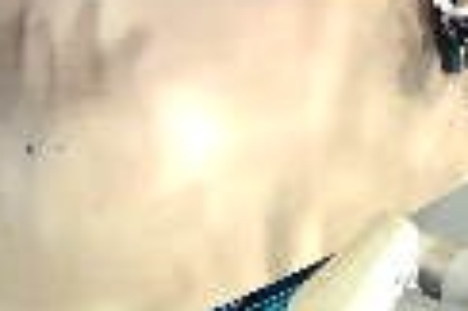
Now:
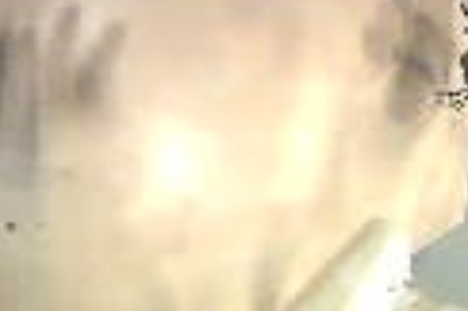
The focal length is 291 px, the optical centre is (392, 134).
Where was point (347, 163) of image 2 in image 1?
[357, 126]
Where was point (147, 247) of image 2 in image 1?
[165, 206]
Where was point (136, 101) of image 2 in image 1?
[153, 65]
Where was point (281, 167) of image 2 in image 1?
[294, 128]
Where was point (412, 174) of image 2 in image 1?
[422, 141]
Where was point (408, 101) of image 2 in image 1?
[415, 68]
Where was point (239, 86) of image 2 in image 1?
[251, 50]
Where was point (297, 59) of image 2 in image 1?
[305, 25]
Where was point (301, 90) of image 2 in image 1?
[310, 54]
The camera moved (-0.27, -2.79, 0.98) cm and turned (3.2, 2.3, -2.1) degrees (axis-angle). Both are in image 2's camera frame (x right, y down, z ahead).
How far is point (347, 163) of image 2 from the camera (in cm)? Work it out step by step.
In image 1: (357, 126)
Lens distortion: small
Corrected for the turn = (357, 126) rotated by (-3.2, -2.3, 2.1) degrees = (345, 141)
Parallax in y = 141 - 163 = -22 px
Pixels from centre = 141 - 134 = 7 px
Depth = (focal length * move down - pixels from centre * move ahead) / parallax = (291 * (-2.79) - 7 * 0.98) / (-22) = (-811.89 - 6.86) / (-22) = -818.75 / (-22) = 37.2 cm
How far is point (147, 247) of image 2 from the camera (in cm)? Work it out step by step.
In image 1: (165, 206)
Lens distortion: too large to triangulate
Estimated depth: about 18.5 cm
